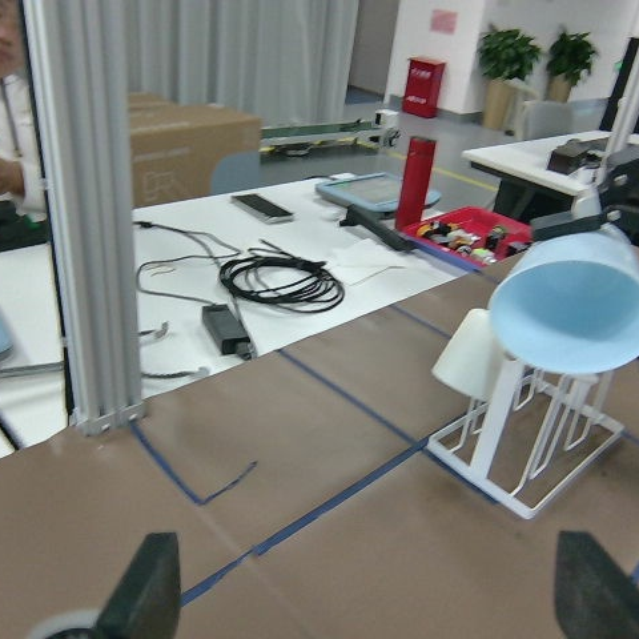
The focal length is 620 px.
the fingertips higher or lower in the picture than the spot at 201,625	Higher.
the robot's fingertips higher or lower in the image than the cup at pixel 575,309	Lower.
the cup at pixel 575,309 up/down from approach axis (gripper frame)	Up by 4 cm.
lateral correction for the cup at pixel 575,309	Right by 15 cm.
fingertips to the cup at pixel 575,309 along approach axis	25 cm.
